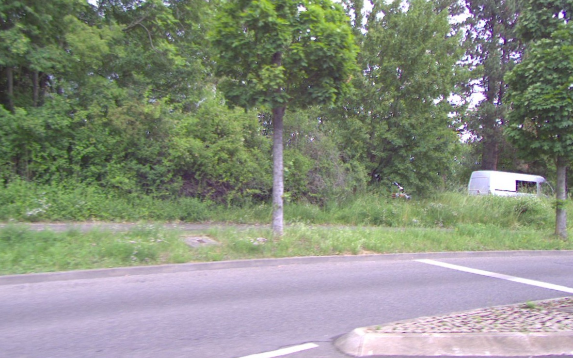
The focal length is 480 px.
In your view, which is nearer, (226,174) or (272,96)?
(272,96)

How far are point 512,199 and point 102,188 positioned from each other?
16.7 meters

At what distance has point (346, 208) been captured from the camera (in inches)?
702

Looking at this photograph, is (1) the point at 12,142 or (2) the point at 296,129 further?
(2) the point at 296,129

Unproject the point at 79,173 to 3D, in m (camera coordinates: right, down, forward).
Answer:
(-6.37, -0.17, 14.19)

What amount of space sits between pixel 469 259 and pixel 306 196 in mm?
7810

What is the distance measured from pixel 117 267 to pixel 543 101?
43.1ft

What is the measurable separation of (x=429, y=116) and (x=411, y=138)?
207 centimetres

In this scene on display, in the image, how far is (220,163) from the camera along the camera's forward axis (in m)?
16.3

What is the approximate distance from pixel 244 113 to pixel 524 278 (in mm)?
11775

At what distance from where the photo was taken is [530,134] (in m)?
15.9

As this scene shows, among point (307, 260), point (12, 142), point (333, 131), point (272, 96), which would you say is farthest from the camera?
point (333, 131)

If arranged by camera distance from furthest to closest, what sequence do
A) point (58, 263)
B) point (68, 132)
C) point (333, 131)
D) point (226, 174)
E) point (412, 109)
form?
1. point (412, 109)
2. point (333, 131)
3. point (226, 174)
4. point (68, 132)
5. point (58, 263)

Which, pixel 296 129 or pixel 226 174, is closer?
pixel 226 174

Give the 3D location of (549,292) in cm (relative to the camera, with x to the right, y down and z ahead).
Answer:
(378, 160, 724)

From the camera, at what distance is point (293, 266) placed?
9.08m

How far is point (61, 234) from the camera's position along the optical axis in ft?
30.9

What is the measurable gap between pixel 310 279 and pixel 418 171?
14.6 m

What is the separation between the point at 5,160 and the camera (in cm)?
1298

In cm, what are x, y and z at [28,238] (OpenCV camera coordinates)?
(-490, 108, 860)

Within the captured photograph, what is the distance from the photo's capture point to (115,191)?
1410 centimetres

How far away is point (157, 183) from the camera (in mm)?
15184

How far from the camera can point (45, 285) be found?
21.7 feet
